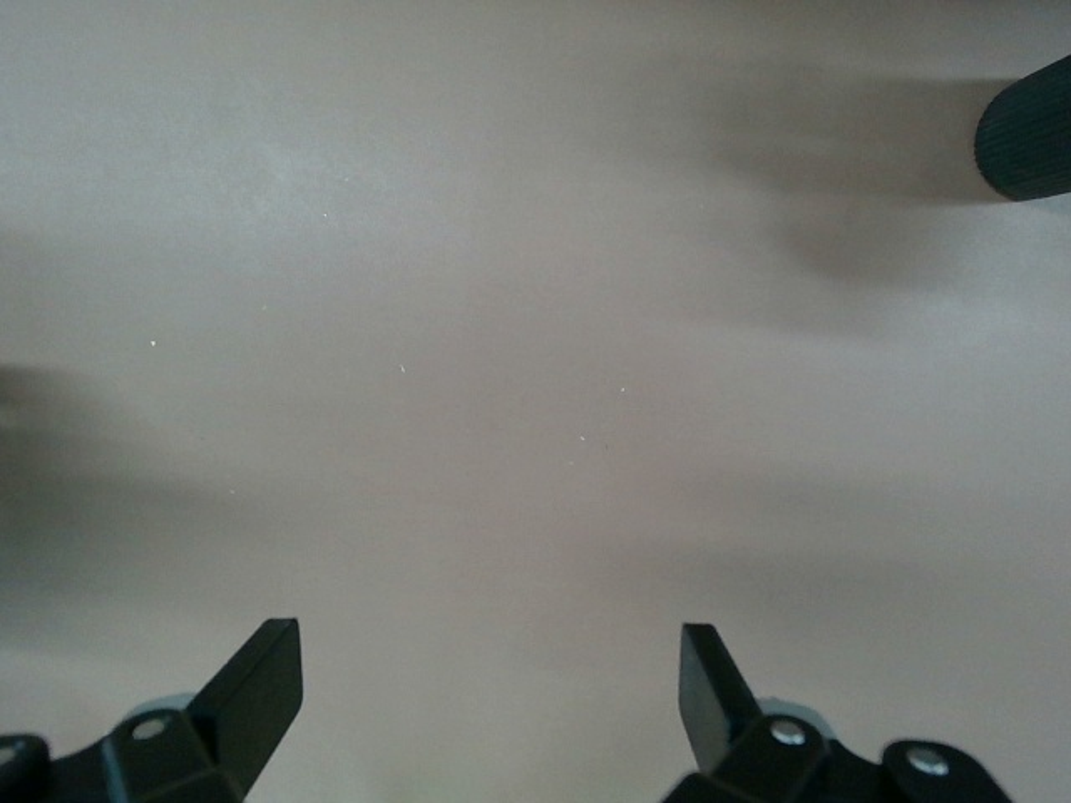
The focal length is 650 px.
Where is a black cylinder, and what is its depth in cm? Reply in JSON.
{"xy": [1024, 129], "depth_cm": 45.4}
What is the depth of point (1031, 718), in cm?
60.3
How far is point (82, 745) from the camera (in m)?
0.630
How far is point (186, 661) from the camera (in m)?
0.613
